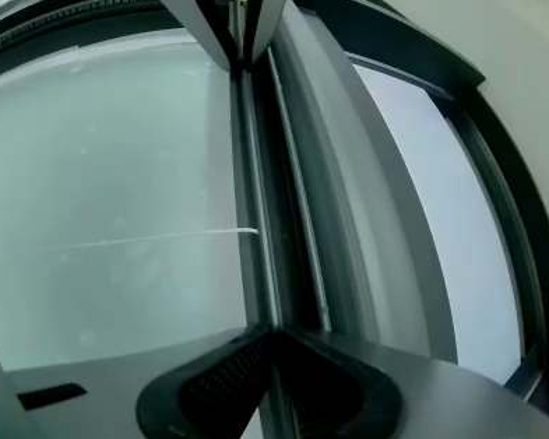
Along the camera's viewing axis, the surface at (144, 46) is 10.8in out.
In this image, the depth of the surface at (125, 65) is roughly 10.0in.
The distance from the camera to the surface at (429, 192) minus the distance to the surface at (119, 255) comes out to 6.2in.
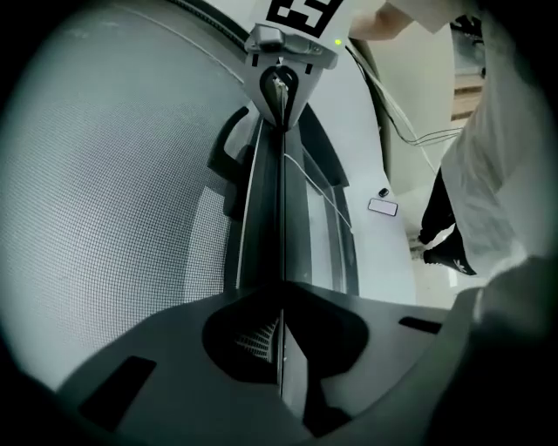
Along the camera's viewing axis, the surface at (392, 266) is 22.4in out.
In this image, the depth of the surface at (223, 114) is roughly 8.2in.
The distance from the camera to the surface at (377, 192) minus the distance to the surface at (272, 125) comes out to 21.3in.
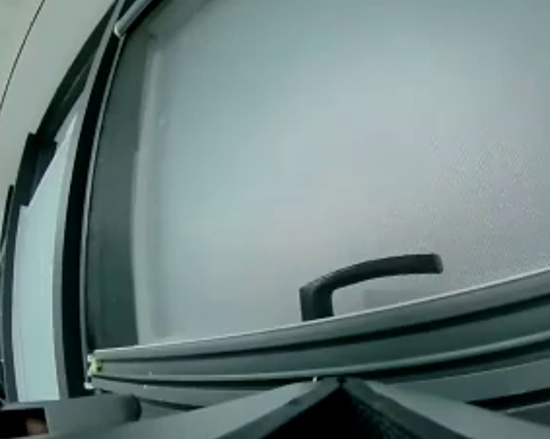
Along the camera's viewing axis, the surface at (547, 135) is 6.8in out.
In this image, the depth of the surface at (362, 88) is roughly 11.8in.
The distance from the camera to the surface at (138, 338) minus the distance to the surface at (327, 202) comes out to 7.0in.
